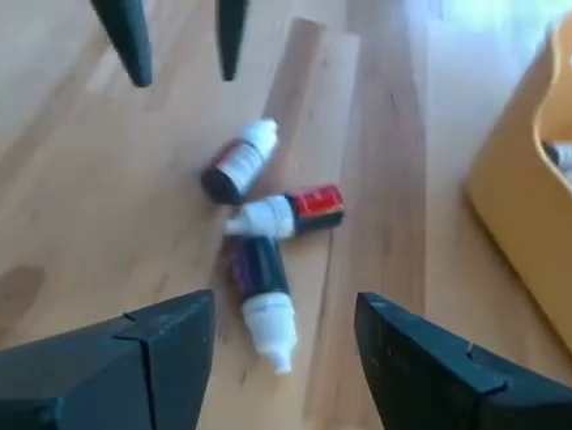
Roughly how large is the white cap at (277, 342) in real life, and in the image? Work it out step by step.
Physical size ≈ 2.7 cm
Opposite edges: (263, 295), (286, 372)
Size in pixels = √((286 − 263)² + (372 − 295)²) = 80 px
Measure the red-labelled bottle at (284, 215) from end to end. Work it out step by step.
Physical size ≈ 4.9 cm
Opposite edges: (226, 227), (343, 204)
Size in pixels = √((343 − 226)² + (227 − 204)²) = 119 px
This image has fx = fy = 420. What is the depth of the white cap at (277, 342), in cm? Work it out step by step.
Distance = focal length × physical size ÷ size in pixels = 420 × 2.7 ÷ 80 = 14.2 cm
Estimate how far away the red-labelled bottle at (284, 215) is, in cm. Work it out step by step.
Distance = focal length × physical size ÷ size in pixels = 420 × 4.9 ÷ 119 = 17.3 cm
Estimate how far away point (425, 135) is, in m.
0.23
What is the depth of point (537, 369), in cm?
16.7
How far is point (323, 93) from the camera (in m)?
0.23
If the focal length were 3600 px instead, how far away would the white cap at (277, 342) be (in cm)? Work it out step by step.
Distance = focal length × physical size ÷ size in pixels = 3600 × 2.7 ÷ 80 = 121.5 cm
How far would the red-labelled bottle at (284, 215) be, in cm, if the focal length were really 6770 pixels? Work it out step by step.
Distance = focal length × physical size ÷ size in pixels = 6770 × 4.9 ÷ 119 = 278.8 cm
